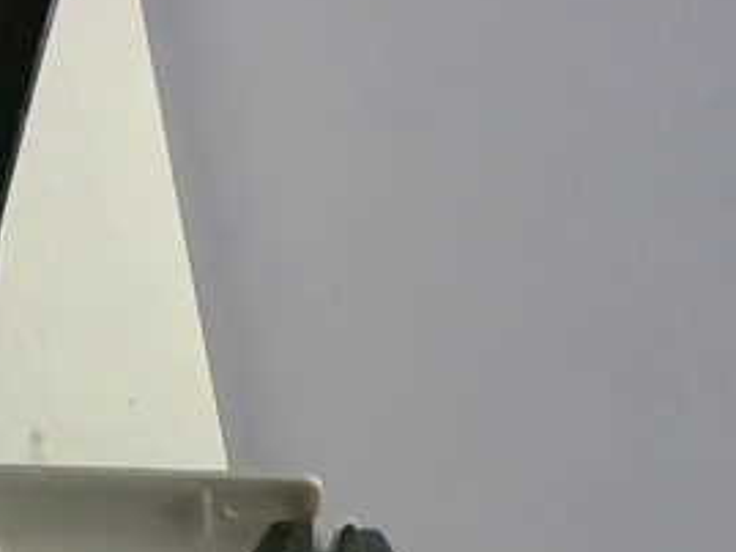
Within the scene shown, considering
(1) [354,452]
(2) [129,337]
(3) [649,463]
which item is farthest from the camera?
(1) [354,452]

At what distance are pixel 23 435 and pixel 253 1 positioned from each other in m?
0.43

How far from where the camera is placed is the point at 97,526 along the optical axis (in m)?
0.14

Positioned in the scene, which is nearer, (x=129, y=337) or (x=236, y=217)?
(x=129, y=337)

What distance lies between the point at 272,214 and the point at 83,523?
2.176ft

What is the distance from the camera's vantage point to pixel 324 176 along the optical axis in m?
0.79

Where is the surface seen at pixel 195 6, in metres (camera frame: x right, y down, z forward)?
(-0.129, -0.198, 0.827)

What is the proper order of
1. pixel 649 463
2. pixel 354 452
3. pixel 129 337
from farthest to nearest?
pixel 354 452 → pixel 649 463 → pixel 129 337

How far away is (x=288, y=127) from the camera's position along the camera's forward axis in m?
0.80

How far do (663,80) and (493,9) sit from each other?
12.5cm

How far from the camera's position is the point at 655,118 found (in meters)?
0.73

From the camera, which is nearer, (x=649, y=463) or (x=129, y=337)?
(x=129, y=337)

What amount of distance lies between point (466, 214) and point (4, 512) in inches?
24.96

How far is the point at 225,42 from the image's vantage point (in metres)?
0.82

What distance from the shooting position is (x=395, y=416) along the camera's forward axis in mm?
770

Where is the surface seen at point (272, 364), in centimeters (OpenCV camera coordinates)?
(-7.1, 6.7, 79.6)

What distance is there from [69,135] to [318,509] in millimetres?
514

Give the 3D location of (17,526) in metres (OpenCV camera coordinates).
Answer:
(-0.049, 0.035, 0.146)

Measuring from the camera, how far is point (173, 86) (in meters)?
0.83

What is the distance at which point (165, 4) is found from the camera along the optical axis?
833 millimetres

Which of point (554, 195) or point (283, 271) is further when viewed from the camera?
point (283, 271)

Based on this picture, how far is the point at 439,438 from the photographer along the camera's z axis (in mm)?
760

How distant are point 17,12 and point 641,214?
0.61m
